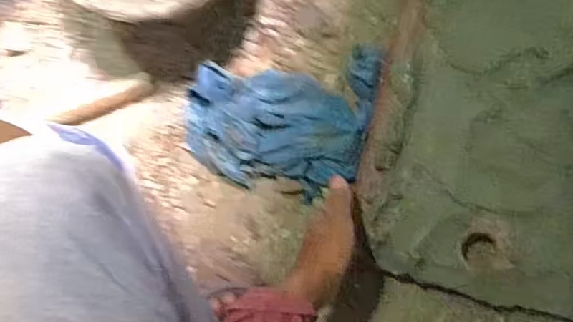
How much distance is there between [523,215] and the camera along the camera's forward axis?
60.0 centimetres

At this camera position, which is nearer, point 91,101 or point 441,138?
point 441,138

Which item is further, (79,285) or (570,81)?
(570,81)

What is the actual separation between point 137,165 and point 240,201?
0.456ft

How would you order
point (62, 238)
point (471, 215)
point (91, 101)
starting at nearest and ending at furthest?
1. point (62, 238)
2. point (471, 215)
3. point (91, 101)

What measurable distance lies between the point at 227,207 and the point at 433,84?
294 mm

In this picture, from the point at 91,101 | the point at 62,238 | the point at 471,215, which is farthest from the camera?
the point at 91,101

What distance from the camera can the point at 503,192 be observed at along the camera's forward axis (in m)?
0.604

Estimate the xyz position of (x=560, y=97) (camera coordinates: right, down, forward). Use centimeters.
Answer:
(32.2, -7.5, 61.2)

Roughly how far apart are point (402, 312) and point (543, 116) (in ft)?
0.948

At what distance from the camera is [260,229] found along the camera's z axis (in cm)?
65.7

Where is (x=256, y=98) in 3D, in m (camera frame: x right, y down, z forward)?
(-0.036, -0.076, 0.635)

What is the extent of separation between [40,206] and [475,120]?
0.477m

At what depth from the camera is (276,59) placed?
2.179 ft

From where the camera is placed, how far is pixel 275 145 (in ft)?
2.107

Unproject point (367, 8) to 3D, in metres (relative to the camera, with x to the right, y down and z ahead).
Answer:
(0.106, -0.201, 0.683)

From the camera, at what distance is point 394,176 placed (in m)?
0.617

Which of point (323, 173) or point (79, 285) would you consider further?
point (323, 173)

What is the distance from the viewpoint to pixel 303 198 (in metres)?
0.655

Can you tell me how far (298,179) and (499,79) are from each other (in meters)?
0.273

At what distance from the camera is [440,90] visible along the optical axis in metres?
0.610

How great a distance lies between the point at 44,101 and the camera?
70.4cm

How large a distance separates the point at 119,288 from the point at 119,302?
0.011m
